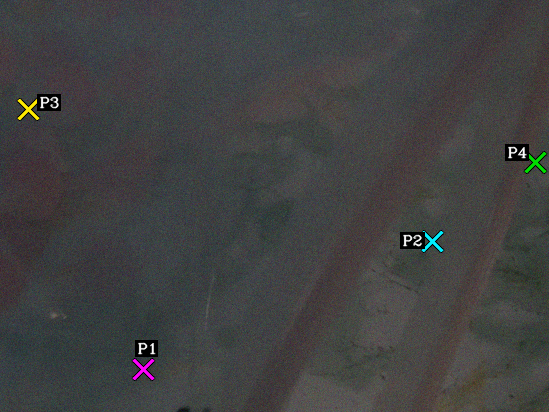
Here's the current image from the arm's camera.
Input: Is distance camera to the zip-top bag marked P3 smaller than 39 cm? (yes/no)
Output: yes
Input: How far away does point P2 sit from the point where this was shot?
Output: roughly 20.6 cm
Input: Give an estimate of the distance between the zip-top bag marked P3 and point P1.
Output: roughly 12.0 cm
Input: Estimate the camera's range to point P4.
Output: roughly 22.3 cm
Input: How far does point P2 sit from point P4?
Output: roughly 6.4 cm
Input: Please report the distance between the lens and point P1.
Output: roughly 16.7 cm
